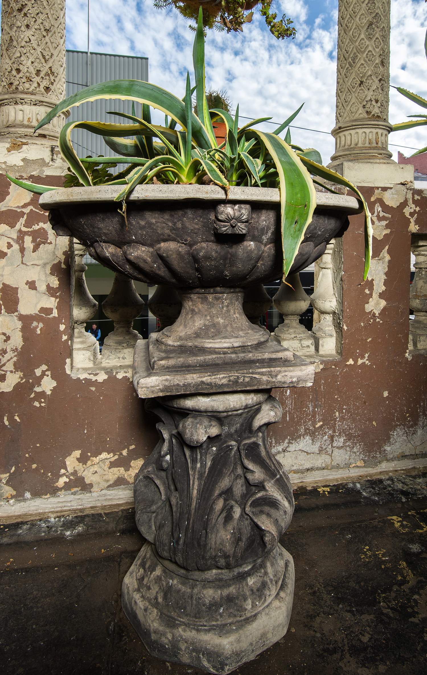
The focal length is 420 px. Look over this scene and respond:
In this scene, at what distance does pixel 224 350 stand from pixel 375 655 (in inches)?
39.2

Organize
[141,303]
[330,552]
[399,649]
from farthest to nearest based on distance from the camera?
1. [141,303]
2. [330,552]
3. [399,649]

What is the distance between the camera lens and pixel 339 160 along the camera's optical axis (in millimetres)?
2207

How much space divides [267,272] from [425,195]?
4.83ft

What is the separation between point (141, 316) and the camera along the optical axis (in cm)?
610

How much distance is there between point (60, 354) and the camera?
1840mm

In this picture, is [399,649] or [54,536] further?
[54,536]

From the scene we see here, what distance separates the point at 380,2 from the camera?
210 cm

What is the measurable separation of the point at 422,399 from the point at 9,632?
209 centimetres

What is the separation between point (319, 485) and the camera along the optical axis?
7.01ft

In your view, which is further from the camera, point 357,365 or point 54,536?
point 357,365

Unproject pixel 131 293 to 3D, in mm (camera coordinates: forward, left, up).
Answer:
(2002, 392, 209)

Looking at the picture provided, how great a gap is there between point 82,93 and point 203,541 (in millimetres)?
1263

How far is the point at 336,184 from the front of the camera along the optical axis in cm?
208

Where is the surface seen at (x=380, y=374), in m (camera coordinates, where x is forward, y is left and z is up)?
(2.18, -0.87, -0.19)

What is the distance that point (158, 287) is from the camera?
2.01 meters

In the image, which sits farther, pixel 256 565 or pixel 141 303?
pixel 141 303

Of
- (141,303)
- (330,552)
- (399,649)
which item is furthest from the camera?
(141,303)

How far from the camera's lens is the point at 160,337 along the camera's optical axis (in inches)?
53.2

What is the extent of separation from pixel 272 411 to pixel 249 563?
0.48m

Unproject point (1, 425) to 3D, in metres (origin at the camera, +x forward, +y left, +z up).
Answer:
(1.82, 0.92, -0.38)

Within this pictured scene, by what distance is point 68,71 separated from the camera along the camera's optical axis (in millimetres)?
9094

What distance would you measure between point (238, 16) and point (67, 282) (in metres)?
2.84
